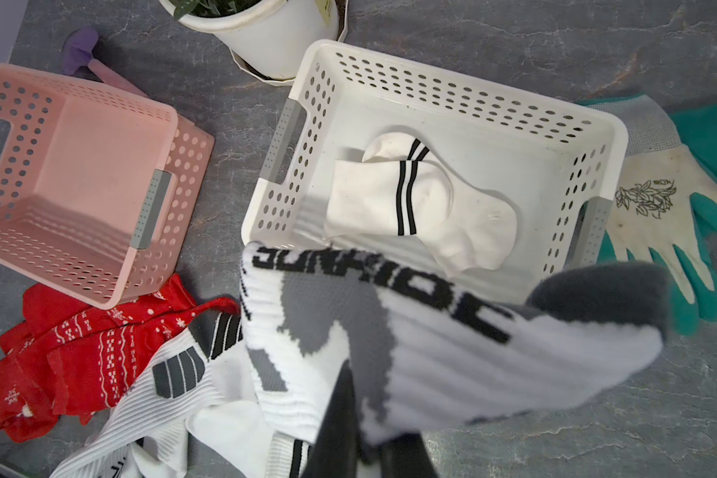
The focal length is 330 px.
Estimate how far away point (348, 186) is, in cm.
37.3
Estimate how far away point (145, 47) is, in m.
0.471
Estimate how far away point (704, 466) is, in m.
0.294
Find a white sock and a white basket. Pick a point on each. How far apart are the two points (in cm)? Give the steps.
White sock: at (389, 197), depth ≈ 36.4 cm
White basket: at (534, 148), depth ≈ 35.0 cm
Gap across the image ≈ 15.9 cm
Depth gap = 36.4 − 35.0 = 1.4 cm
Distance = √(gap across the image² + depth gap²) = √(15.9² + 1.4²) = 16.0 cm
